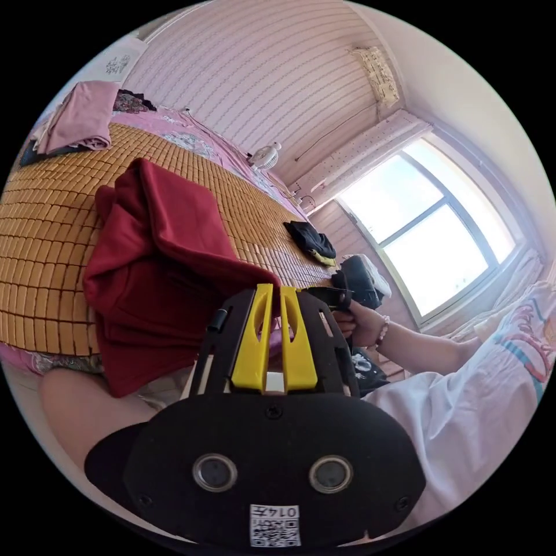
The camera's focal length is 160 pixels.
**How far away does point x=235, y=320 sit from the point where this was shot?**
about 8.6 centimetres

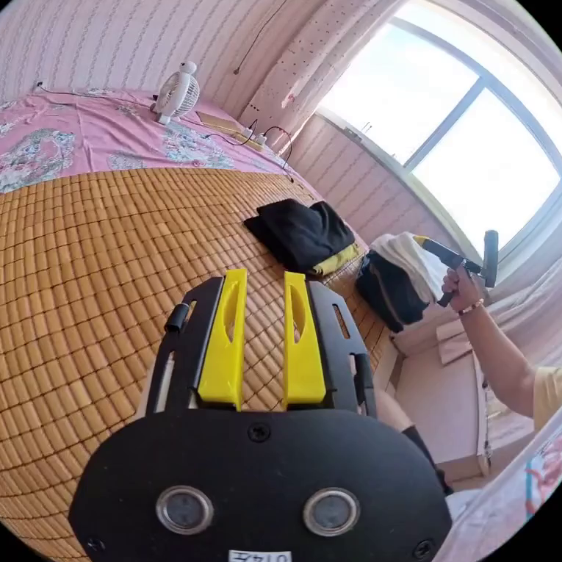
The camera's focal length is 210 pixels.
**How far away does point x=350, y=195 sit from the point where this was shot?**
about 142.9 centimetres

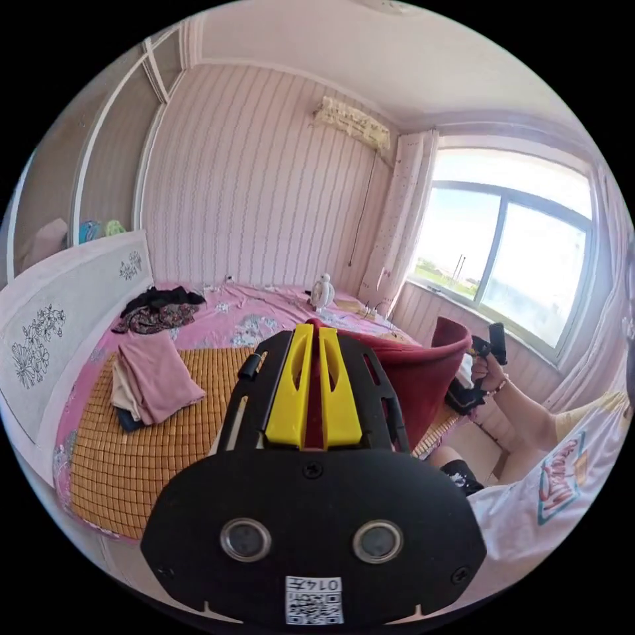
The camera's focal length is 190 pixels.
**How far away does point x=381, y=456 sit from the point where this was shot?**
about 5.0 centimetres

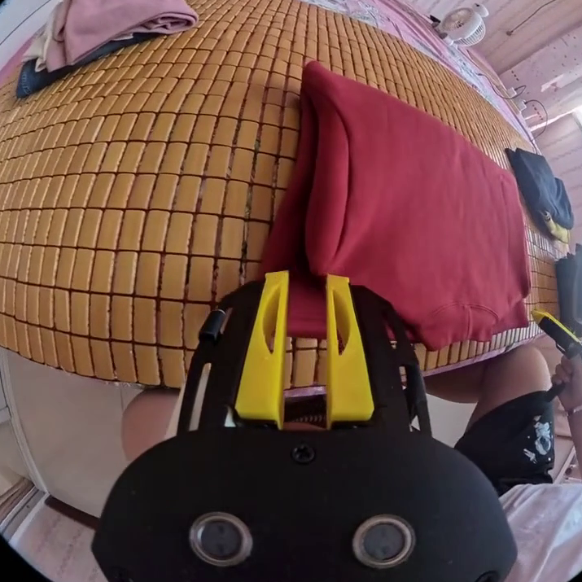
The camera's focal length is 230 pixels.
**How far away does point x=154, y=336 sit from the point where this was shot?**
about 17.8 centimetres

